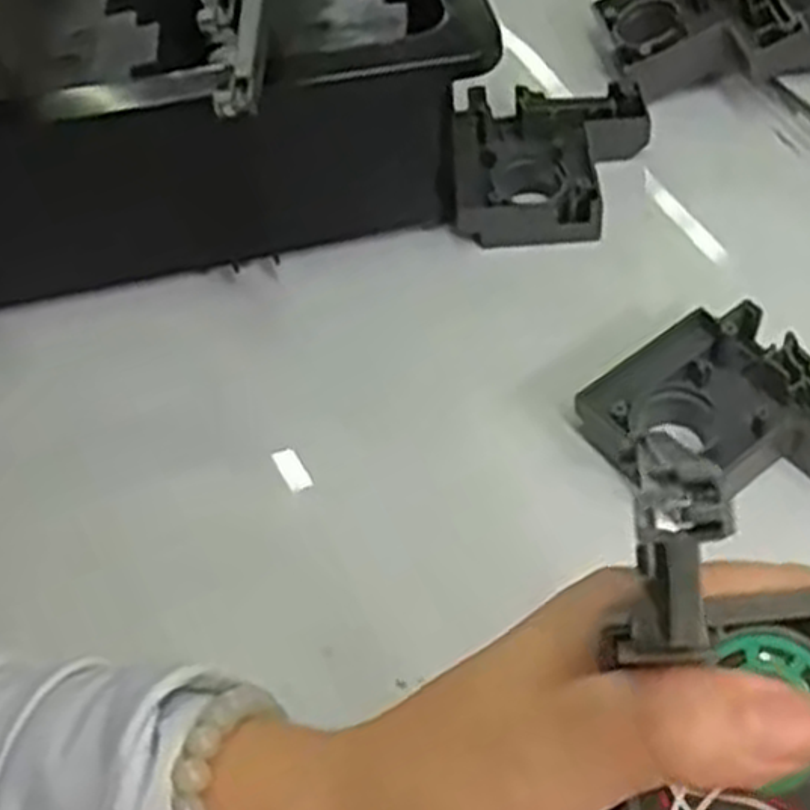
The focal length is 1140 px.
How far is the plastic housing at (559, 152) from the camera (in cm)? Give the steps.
Edges: (451, 140), (649, 140)
True size ≈ 8.1 cm
Size in pixels = 649 − 451 = 198 px
Depth = focal length × true size ÷ size in pixels = 1140 × 8.1 ÷ 198 = 46.6 cm
